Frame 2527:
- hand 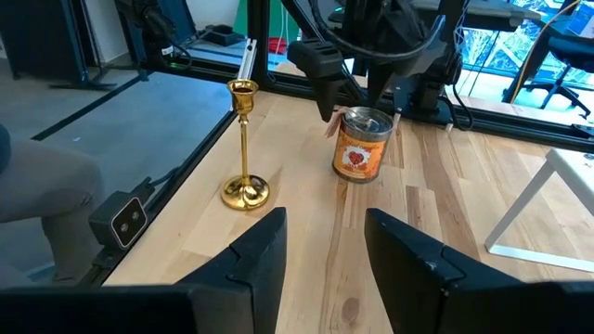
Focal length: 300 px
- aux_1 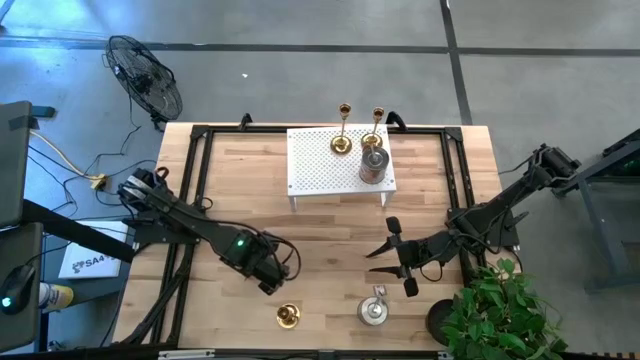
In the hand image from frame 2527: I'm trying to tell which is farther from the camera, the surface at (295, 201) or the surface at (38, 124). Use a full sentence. In terms of distance to the camera, between the surface at (295, 201) and the surface at (38, 124) the larger belongs to the surface at (38, 124).
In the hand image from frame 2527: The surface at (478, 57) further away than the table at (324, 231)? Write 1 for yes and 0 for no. 1
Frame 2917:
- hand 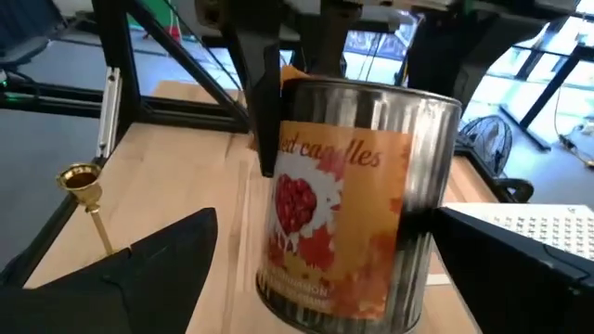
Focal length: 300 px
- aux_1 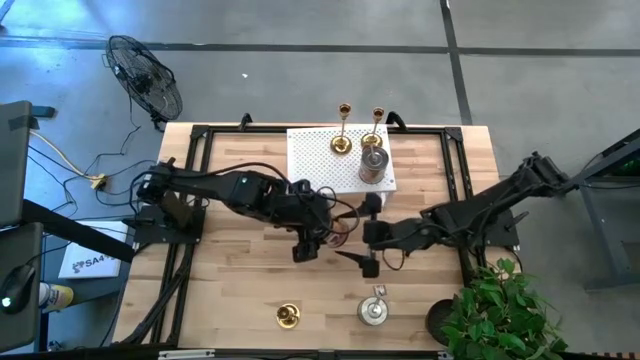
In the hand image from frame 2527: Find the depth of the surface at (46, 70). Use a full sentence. The depth of the surface at (46, 70) is 2.17 metres.
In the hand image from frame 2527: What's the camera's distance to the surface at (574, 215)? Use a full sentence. The depth of the surface at (574, 215) is 0.45 metres.
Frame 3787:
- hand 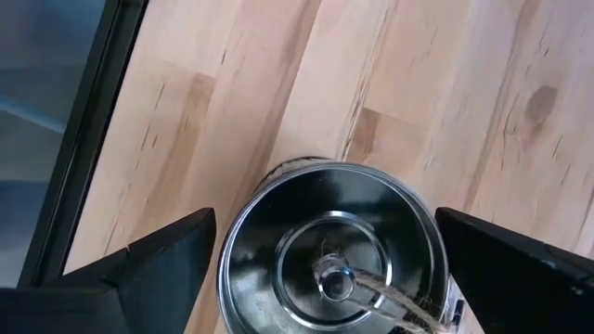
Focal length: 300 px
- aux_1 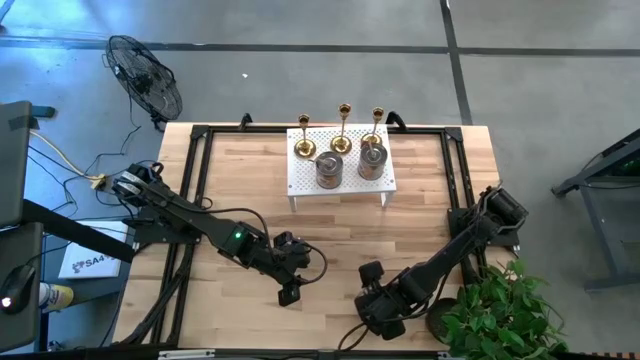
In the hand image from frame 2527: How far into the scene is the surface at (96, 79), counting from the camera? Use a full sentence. The surface at (96, 79) lies at roughly 2.34 metres from the camera.
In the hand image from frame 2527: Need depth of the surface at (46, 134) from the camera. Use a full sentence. The surface at (46, 134) sits 1.78 metres from the camera.
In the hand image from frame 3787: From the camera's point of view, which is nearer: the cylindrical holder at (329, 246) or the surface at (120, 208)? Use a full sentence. Of the two, the cylindrical holder at (329, 246) and the surface at (120, 208), the one nearest the camera is the cylindrical holder at (329, 246).
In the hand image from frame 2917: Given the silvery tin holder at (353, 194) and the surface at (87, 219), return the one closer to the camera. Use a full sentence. Between the silvery tin holder at (353, 194) and the surface at (87, 219), the one that comes first in depth is the silvery tin holder at (353, 194).
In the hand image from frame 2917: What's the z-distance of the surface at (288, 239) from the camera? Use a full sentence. From where the picture was taken, the surface at (288, 239) is about 0.11 metres away.
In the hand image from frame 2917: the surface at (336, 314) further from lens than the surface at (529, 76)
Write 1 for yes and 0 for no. 0
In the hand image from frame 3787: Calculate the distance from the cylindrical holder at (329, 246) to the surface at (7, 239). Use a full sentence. The distance of the cylindrical holder at (329, 246) from the surface at (7, 239) is about 0.20 metres.
